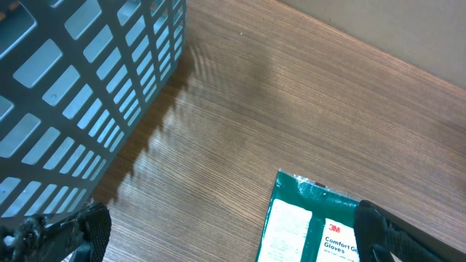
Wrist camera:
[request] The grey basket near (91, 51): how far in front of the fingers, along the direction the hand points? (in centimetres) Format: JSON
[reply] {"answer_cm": 9.4}
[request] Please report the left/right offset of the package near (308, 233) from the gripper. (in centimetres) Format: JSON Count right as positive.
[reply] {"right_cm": 9.6}
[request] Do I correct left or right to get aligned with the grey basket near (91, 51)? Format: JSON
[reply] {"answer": "left"}
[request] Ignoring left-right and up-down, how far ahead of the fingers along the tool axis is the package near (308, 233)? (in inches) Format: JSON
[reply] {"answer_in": 5.7}
